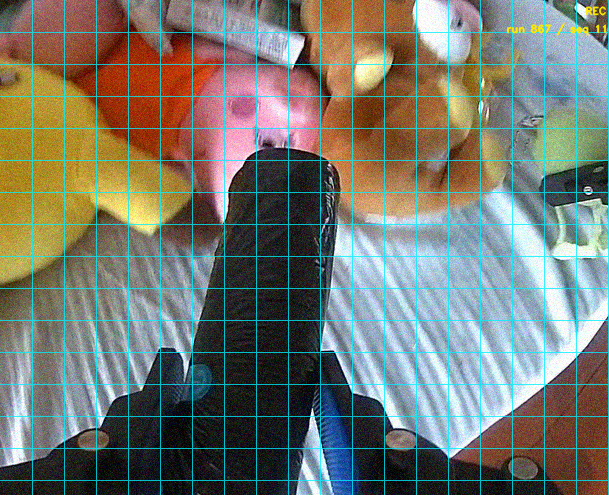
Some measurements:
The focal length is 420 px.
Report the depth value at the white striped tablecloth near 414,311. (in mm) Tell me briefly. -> Somewhere near 241 mm.
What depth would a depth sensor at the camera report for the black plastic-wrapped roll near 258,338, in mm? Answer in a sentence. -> Its depth is about 109 mm.
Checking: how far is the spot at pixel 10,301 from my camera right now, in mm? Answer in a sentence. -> The depth is 214 mm.
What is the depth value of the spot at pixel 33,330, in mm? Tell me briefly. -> Roughly 206 mm.
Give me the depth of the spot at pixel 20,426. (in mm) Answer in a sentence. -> It's 173 mm away.
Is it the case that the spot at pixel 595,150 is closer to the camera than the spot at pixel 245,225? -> No
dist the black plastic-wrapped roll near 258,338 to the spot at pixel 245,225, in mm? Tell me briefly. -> 38 mm or so.
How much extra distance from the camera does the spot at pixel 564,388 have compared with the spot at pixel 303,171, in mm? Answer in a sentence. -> The spot at pixel 564,388 is farther by 820 mm.
